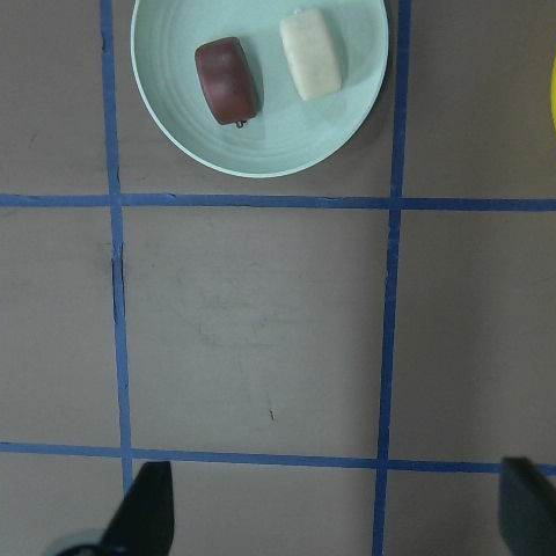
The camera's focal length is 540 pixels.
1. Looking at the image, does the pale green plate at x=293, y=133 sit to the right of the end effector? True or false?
false
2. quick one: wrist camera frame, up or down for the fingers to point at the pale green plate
up
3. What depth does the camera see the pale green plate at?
44.0 cm
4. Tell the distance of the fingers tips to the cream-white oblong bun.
34.3 cm
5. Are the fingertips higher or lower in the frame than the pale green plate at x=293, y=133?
lower
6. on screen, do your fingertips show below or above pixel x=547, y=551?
above
